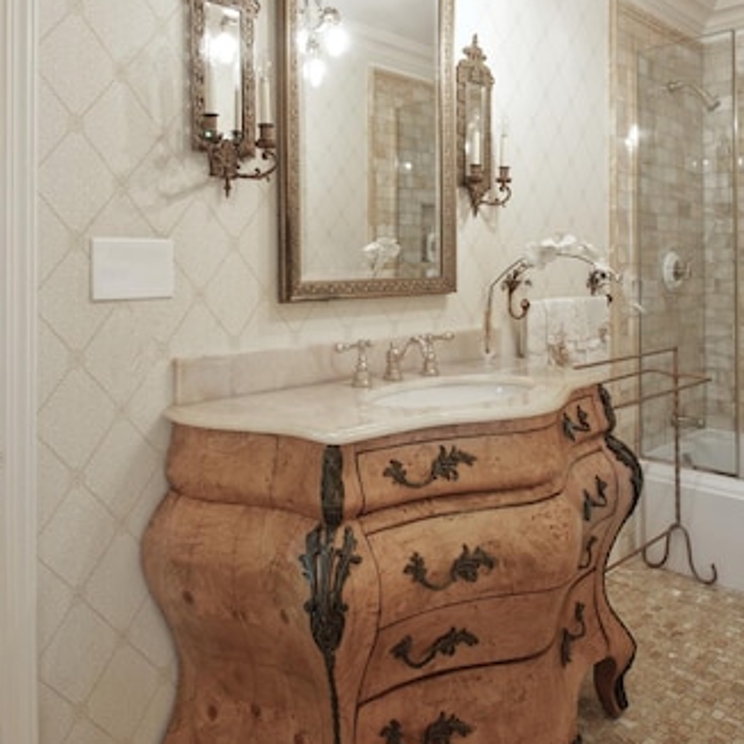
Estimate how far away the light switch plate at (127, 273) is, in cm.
154.1
